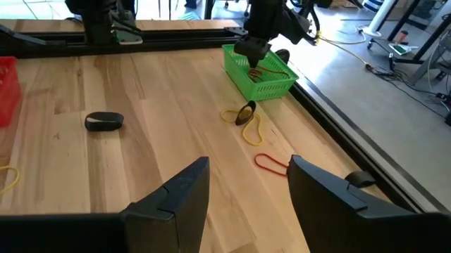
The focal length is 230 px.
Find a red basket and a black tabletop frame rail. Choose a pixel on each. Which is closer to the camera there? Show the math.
Red basket: at (10, 86), depth ~ 33.9 cm
Black tabletop frame rail: at (27, 45), depth ~ 43.4 cm
Comparison: 33.9 < 43.4
Answer: red basket
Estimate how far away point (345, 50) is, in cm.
299.2
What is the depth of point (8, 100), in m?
0.336
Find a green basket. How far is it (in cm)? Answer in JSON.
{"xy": [271, 87], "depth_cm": 45.0}
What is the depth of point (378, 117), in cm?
204.0
